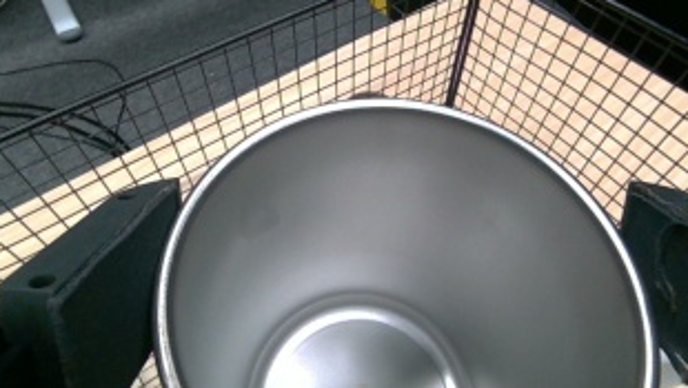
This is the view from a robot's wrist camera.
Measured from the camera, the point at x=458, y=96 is 44.1 centimeters away.
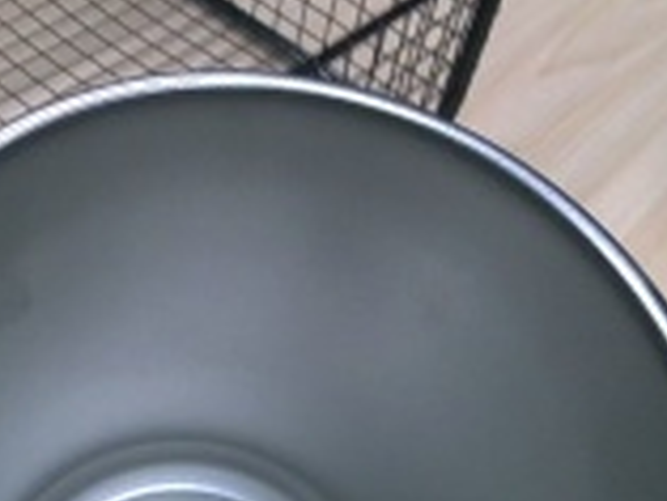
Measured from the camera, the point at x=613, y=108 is 41.2 centimeters away.
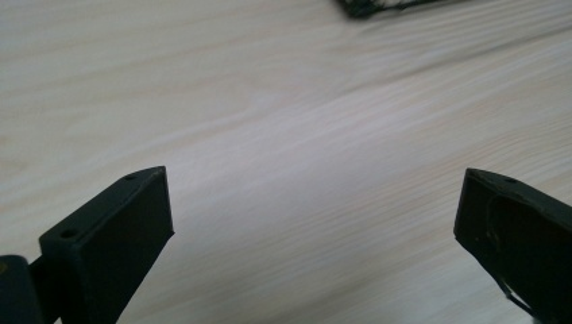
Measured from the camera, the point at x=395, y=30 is 19.7 centimeters away.
